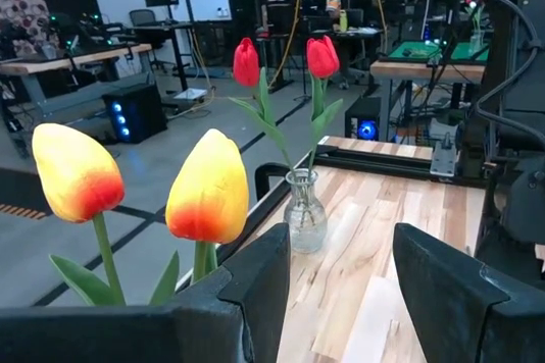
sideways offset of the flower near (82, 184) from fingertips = left: 10.8 cm
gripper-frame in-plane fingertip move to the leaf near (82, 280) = left: 11.6 cm / down: 3.9 cm
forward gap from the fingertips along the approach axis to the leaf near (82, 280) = 2.9 cm
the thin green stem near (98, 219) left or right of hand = left
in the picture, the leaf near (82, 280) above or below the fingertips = below
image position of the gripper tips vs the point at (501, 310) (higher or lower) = higher
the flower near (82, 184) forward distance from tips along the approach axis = 3.4 cm
